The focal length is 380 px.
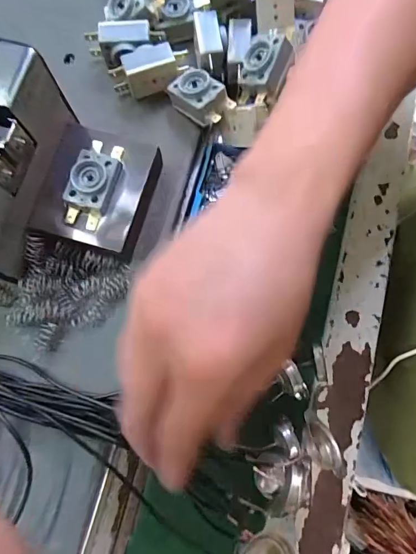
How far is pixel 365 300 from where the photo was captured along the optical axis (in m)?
0.295

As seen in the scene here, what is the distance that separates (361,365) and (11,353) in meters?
0.249

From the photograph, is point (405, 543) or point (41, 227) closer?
point (41, 227)

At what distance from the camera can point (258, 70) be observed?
0.887ft

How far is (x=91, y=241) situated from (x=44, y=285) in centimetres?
4.6

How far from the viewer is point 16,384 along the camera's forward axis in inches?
9.76

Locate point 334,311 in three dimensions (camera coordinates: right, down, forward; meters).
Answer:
(0.097, 0.027, 0.292)

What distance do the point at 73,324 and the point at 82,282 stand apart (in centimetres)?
2.9

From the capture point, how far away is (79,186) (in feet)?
0.799

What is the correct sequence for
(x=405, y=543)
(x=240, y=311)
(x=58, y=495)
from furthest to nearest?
(x=405, y=543) → (x=58, y=495) → (x=240, y=311)

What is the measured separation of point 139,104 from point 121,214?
10.1 centimetres

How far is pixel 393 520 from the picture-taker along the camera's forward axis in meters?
0.613

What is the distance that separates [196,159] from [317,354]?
16.7cm

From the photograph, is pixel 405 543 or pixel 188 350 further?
pixel 405 543

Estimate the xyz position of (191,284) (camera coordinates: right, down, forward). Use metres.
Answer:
(-0.007, 0.003, 0.160)

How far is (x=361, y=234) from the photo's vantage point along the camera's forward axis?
305mm

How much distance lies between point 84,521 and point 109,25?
1.106 feet

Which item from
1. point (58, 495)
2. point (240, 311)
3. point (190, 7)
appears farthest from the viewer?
point (190, 7)

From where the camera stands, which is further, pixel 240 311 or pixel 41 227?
pixel 41 227

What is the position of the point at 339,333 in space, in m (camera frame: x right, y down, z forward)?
(0.099, 0.043, 0.288)

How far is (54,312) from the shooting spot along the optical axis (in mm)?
255

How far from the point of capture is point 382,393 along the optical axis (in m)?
0.320

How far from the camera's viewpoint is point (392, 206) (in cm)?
30.9
